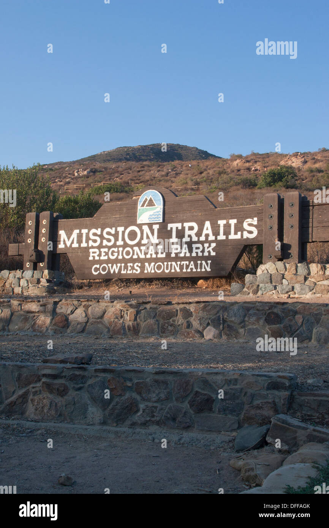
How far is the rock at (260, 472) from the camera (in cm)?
350.6
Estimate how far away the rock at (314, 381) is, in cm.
484.4
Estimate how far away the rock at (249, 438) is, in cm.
405.9
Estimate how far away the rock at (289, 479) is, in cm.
301.0
